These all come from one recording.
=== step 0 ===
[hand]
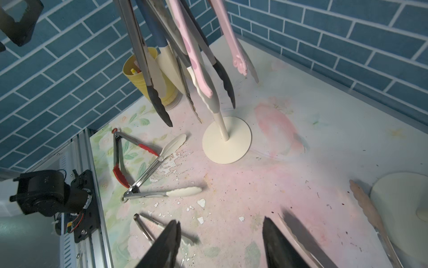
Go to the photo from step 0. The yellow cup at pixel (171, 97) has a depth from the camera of 518mm.
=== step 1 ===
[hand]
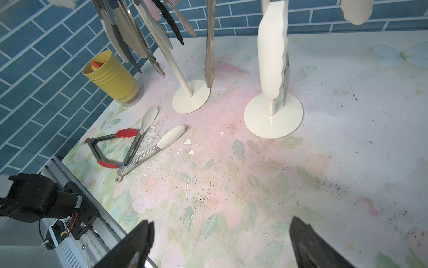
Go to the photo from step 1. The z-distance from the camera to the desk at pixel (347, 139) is 303mm.
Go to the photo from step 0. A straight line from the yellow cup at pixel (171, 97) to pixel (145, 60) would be 346mm long.
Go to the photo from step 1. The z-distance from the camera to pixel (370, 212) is 243mm.
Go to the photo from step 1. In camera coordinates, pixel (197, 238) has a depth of 304mm.
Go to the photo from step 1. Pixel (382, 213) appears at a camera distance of 239mm.
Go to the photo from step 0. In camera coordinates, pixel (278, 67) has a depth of 505mm.
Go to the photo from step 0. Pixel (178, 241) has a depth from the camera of 96mm.
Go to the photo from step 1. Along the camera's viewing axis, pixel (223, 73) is 517mm out.
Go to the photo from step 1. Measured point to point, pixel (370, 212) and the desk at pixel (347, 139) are 127mm apart.
